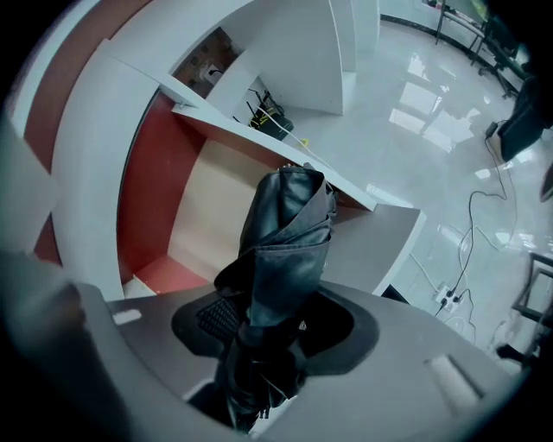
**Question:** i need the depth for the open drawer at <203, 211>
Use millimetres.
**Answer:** Somewhere near 235mm.

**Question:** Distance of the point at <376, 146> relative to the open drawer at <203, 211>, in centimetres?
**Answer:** It's about 80.1cm.

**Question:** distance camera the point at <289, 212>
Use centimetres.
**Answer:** It's about 8.2cm away.

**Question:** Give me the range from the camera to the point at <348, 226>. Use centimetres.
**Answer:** The camera is 16.4cm from the point at <348, 226>.

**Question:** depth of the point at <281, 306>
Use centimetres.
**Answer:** That's 8.0cm.

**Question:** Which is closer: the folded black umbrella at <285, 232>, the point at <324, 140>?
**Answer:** The folded black umbrella at <285, 232>, by the look of it.

